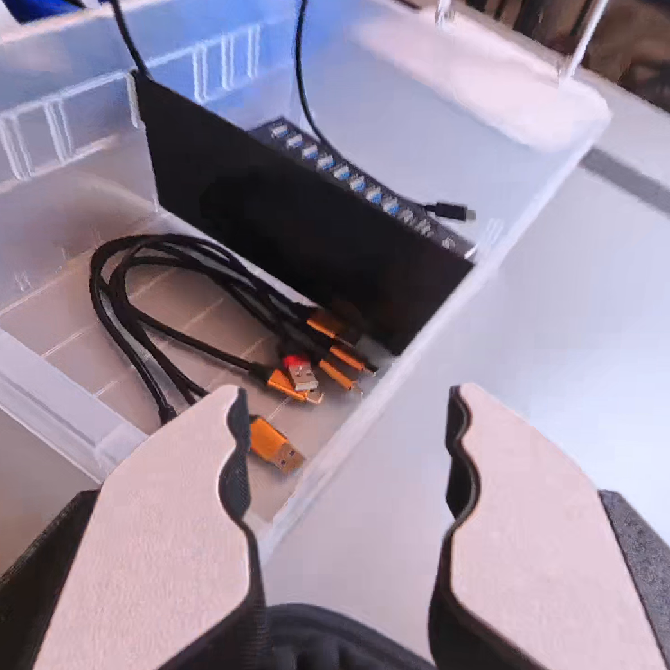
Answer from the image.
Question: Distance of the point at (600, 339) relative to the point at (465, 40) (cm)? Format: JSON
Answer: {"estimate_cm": 39.2}

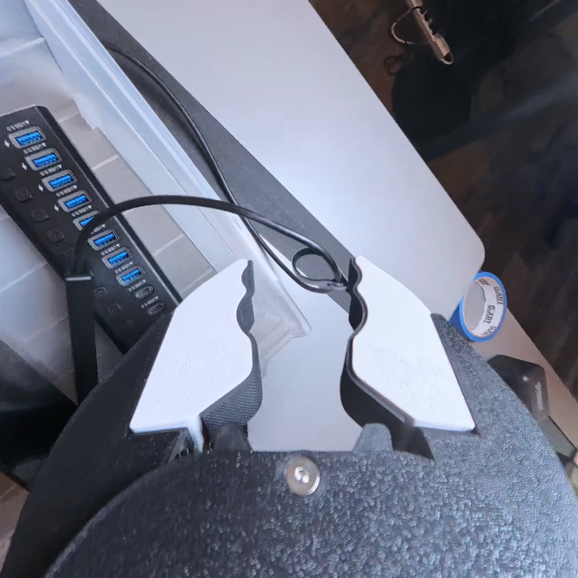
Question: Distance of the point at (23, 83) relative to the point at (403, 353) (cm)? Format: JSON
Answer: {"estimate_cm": 27.6}

